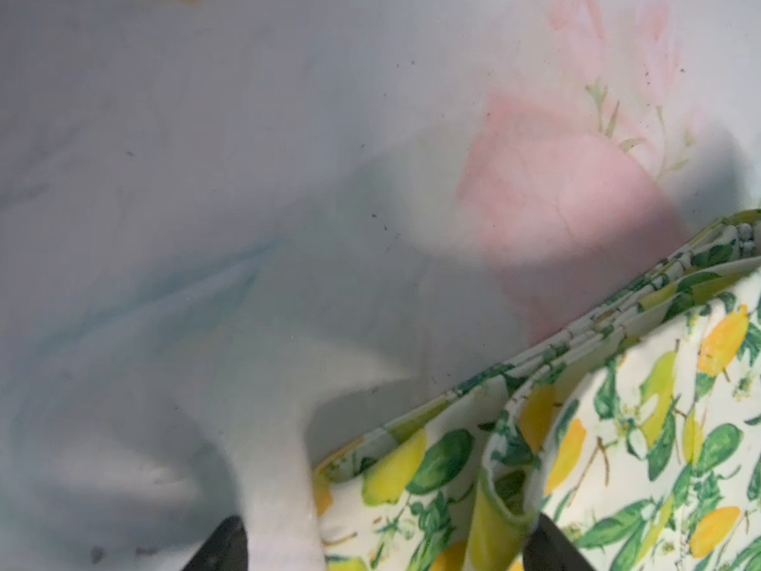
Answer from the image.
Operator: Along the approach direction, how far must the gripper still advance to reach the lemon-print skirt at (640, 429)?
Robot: 2.5 cm
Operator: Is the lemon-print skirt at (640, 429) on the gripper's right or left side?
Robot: right
